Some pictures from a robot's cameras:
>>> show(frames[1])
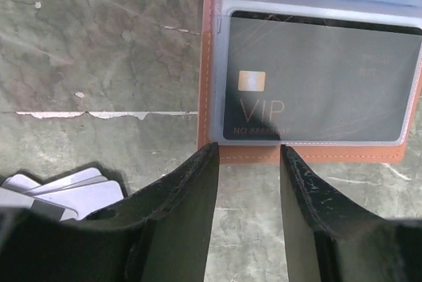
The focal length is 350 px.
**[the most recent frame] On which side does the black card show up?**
Right

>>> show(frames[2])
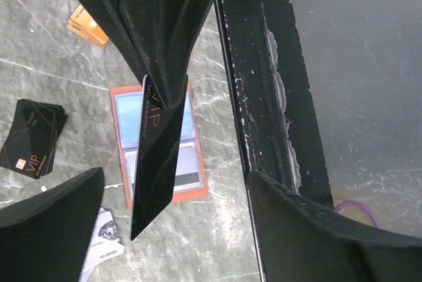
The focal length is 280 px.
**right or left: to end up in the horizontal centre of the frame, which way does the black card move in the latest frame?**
Right

